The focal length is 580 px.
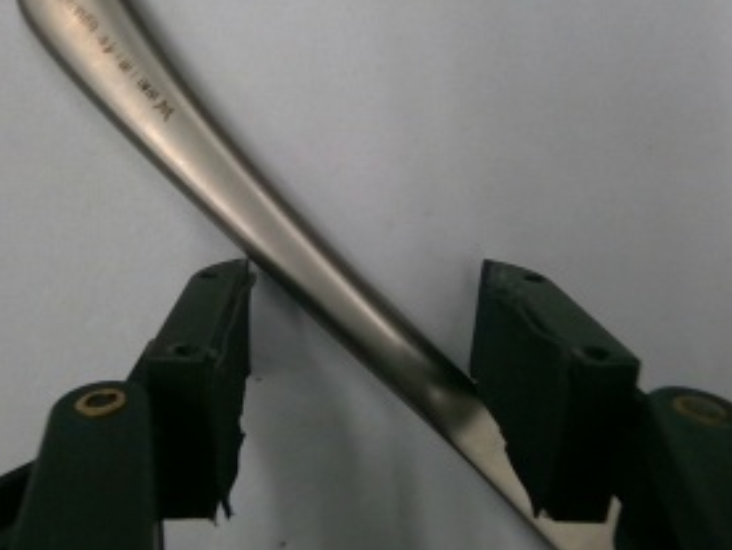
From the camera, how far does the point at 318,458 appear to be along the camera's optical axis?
0.134m

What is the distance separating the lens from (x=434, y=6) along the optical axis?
12.6cm

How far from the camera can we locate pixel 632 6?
13.2 centimetres

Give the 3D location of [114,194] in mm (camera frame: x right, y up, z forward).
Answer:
(-56, 18, 123)

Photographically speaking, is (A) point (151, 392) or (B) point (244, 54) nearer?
(A) point (151, 392)

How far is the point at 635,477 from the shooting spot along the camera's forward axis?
7.2cm

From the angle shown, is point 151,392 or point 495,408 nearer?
point 151,392

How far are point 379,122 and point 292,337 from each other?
51 mm

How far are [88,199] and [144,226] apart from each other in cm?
1.4

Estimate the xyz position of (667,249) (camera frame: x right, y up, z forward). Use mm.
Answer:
(68, 6, 138)

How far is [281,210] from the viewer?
0.123 meters

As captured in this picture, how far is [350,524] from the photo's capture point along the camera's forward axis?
13.7 centimetres

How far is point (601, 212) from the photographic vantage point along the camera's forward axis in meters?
0.136

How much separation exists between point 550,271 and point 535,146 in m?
0.028

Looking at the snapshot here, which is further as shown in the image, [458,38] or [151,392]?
[458,38]

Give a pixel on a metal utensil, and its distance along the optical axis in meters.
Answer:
(233, 189), 0.121 meters

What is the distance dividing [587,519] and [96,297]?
10.4cm

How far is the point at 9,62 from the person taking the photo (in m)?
0.116
